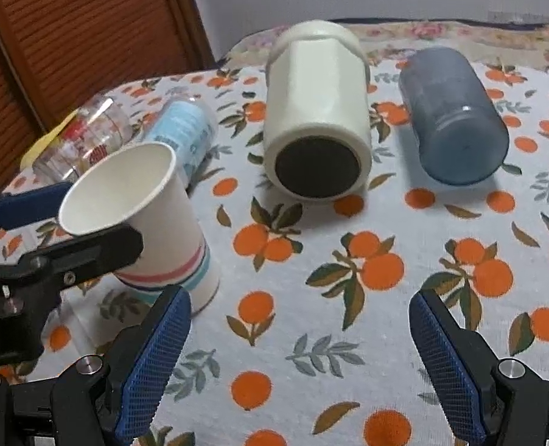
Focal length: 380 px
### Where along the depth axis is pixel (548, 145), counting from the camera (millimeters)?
238mm

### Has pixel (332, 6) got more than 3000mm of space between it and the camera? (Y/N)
N

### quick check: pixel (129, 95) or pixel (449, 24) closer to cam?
pixel (129, 95)

